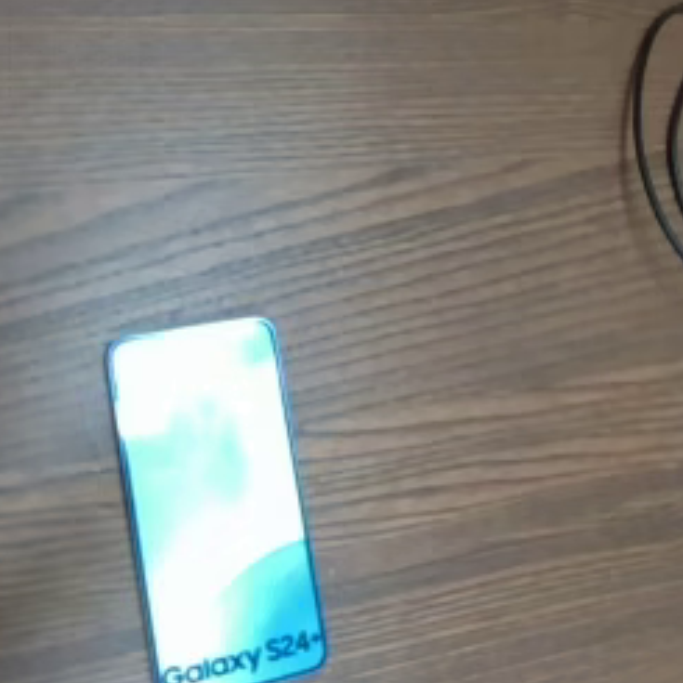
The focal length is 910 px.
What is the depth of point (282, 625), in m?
0.40
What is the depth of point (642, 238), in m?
0.51
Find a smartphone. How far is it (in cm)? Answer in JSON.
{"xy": [204, 425], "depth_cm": 40.3}
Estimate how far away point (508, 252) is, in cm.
47.8
